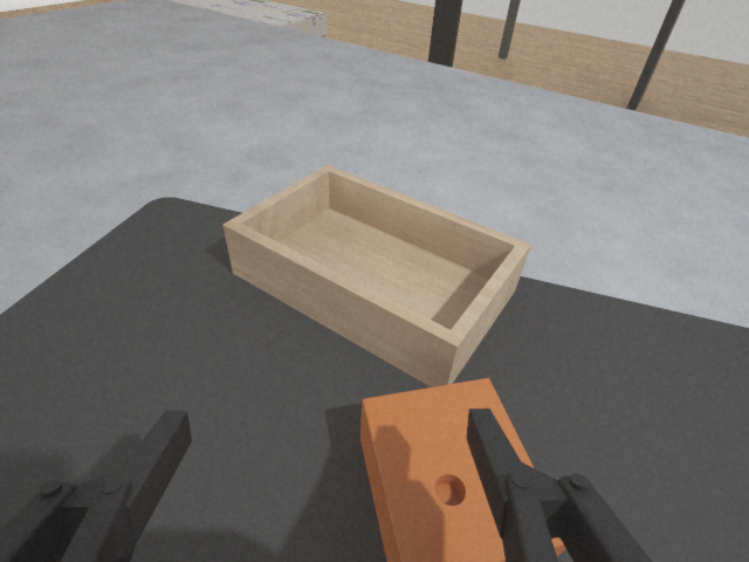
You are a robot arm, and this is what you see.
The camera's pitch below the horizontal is 42 deg.
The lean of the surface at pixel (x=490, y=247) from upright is 0 deg.
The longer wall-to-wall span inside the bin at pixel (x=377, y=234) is 15.7 centimeters.
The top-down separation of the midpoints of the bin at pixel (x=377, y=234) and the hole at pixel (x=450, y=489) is 16.5 centimeters.
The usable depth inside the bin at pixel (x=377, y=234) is 3.4 centimeters.
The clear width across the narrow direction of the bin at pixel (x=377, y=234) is 9.3 centimeters.
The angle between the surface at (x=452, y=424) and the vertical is 90 deg.
